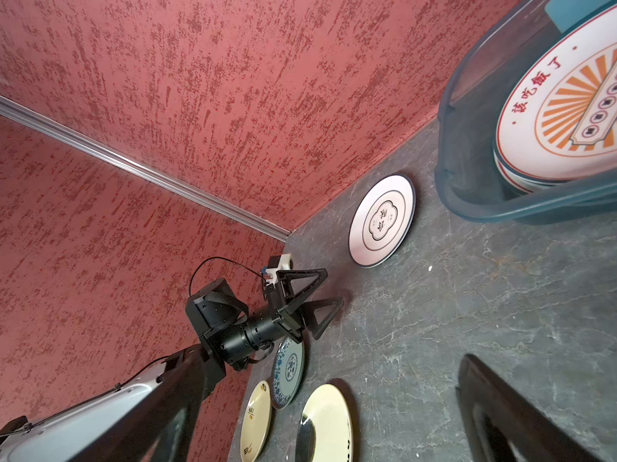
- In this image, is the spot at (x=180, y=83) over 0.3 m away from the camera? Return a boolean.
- True
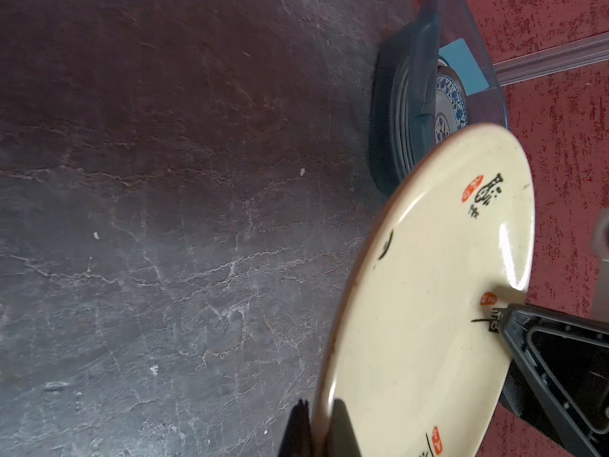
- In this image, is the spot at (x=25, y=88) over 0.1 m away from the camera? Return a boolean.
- True
